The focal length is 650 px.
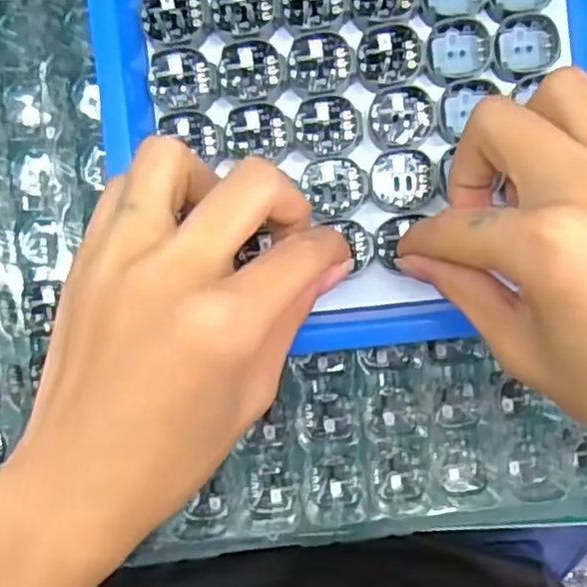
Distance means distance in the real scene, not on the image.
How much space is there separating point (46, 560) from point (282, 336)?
10.6 centimetres

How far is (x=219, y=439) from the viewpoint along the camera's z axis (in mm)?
216

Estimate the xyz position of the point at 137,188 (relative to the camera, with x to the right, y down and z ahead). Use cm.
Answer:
(-4.9, -3.3, 21.4)

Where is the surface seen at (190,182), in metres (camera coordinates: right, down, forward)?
(-0.034, -0.037, 0.225)

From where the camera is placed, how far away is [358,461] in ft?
1.075

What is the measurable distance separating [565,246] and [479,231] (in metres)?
0.032

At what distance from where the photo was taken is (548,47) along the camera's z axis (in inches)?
11.21

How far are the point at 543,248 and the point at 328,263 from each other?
85 mm

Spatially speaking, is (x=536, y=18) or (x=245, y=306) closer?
(x=245, y=306)

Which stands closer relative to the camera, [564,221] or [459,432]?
[564,221]

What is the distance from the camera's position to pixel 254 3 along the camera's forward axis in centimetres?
28.7

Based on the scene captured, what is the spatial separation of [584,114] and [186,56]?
0.164 m

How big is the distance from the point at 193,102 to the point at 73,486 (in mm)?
165

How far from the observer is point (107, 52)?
0.277m

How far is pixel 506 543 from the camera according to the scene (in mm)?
419

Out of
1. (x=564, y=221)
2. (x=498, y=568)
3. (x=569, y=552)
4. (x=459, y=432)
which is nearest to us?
(x=564, y=221)

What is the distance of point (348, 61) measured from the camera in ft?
0.934

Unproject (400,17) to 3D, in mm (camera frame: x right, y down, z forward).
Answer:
(46, -117, 285)

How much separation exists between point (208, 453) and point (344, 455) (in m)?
0.129

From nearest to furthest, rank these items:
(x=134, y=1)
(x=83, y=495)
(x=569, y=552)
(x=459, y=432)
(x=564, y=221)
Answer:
1. (x=564, y=221)
2. (x=83, y=495)
3. (x=134, y=1)
4. (x=459, y=432)
5. (x=569, y=552)

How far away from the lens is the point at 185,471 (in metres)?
0.211

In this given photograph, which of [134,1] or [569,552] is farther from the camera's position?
[569,552]

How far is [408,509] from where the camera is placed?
1.060 feet
